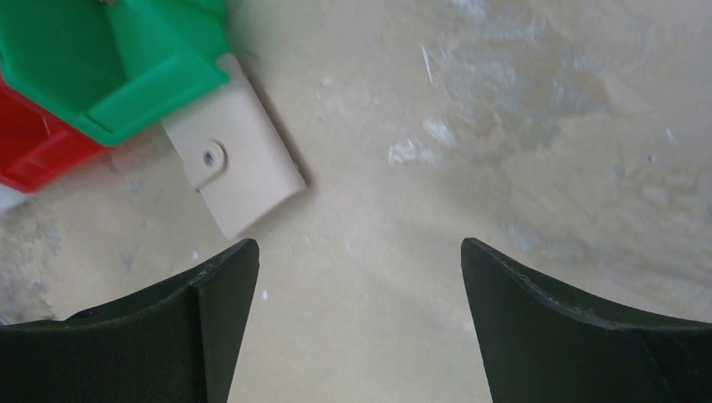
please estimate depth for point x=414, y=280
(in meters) 0.228
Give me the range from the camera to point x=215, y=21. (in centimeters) 23.7
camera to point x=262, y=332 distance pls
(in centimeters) 28.0
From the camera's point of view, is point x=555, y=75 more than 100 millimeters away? Yes
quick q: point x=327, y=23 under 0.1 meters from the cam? No
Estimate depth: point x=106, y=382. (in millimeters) 62
